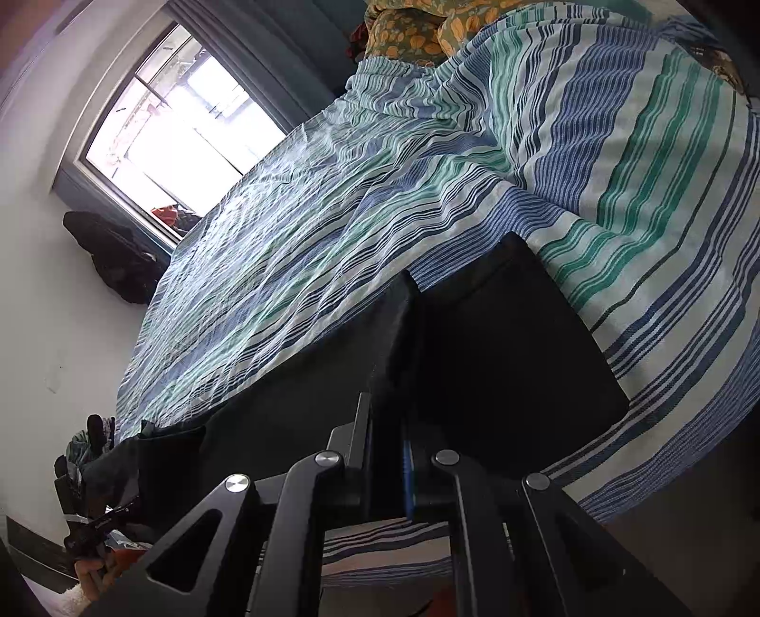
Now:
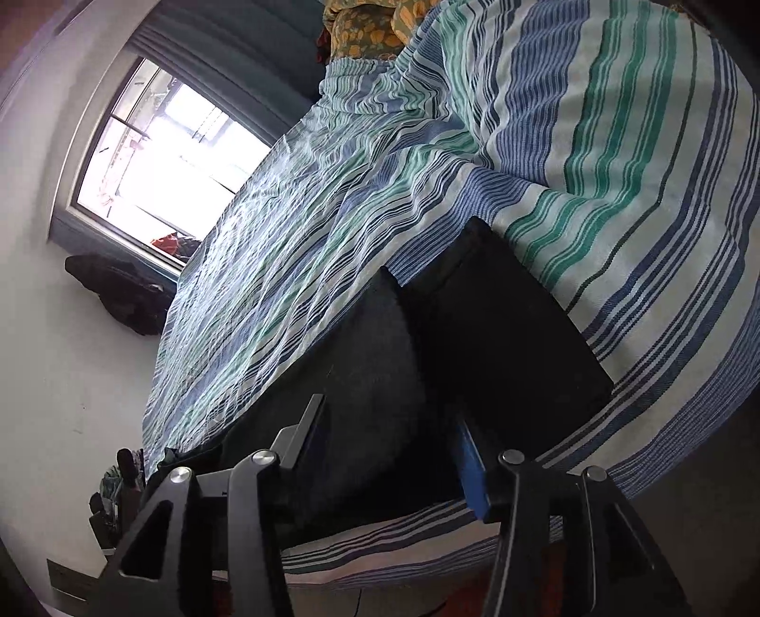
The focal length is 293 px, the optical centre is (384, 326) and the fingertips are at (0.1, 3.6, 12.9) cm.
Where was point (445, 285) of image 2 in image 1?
[474, 294]
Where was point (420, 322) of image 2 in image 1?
[437, 328]
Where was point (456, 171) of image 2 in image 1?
[492, 186]
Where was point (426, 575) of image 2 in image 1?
[425, 576]
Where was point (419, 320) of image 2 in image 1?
[437, 325]
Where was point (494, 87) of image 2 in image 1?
[541, 114]
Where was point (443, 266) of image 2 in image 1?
[474, 275]
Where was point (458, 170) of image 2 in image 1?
[494, 186]
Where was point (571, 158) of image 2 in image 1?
[606, 195]
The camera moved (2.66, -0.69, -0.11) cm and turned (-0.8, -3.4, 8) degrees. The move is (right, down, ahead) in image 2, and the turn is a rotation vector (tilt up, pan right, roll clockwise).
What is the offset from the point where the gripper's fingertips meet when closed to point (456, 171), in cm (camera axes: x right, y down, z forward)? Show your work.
Same point in image 1: (492, 186)
Lens distortion: too large to triangulate
Depth by eye ~ 20.4 cm
Right of the camera ~ 5.7 cm
Down from the camera ~ -12.4 cm
Offset = (right, down, depth) - fingertips = (5.7, -12.4, 20.4) - (0.1, 3.6, 12.9) = (5.6, -16.0, 7.5) cm
If I closed now, would that point be between the fingertips? no
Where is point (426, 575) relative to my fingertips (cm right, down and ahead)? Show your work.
Same point in image 1: (425, 576)
Lens distortion: too large to triangulate
Depth by eye ~ 12.5 cm
Right of the camera ~ 2.5 cm
Down from the camera ~ 14.8 cm
Offset = (right, down, depth) - fingertips = (2.5, 14.8, 12.5) - (0.1, 3.6, 12.9) = (2.4, 11.2, -0.4) cm
If I closed now, would that point be between the fingertips? no
